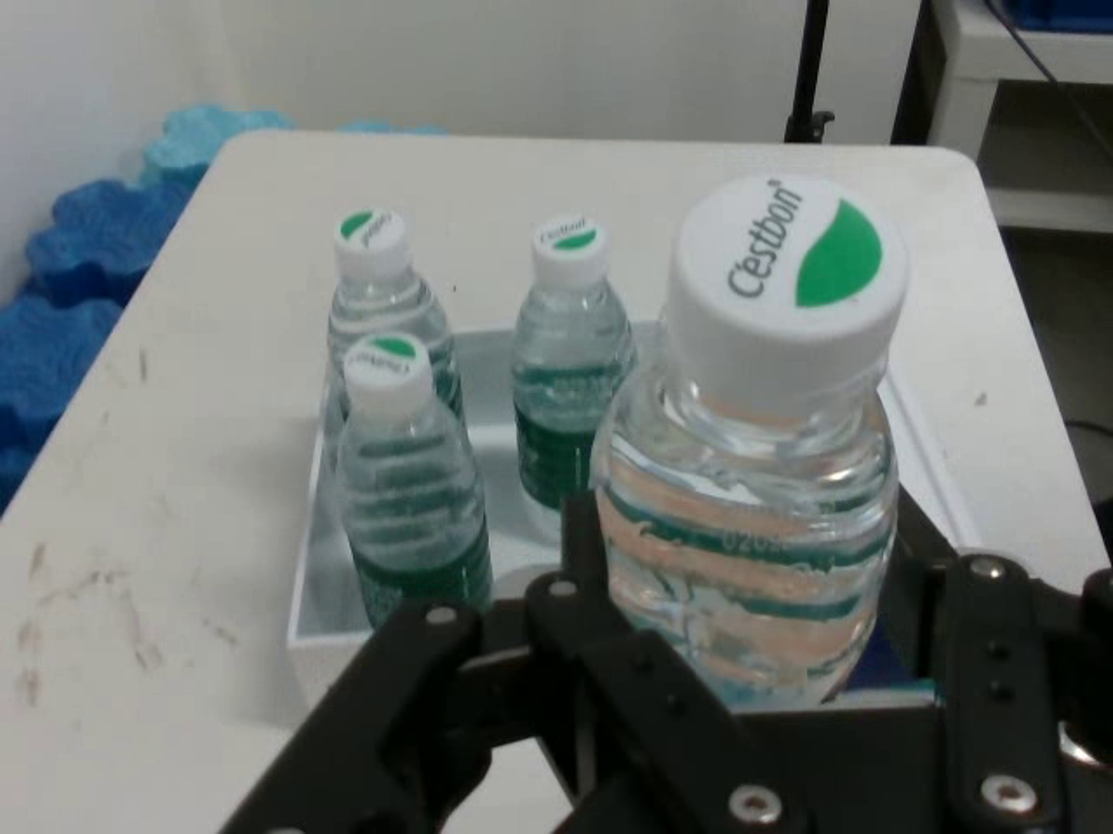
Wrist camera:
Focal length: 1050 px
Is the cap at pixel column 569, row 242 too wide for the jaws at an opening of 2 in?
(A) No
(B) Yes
A
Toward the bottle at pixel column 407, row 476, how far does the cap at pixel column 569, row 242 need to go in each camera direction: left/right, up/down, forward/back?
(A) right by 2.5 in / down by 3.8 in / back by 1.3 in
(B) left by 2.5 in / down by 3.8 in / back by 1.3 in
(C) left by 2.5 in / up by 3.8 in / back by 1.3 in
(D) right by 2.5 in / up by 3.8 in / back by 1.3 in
B
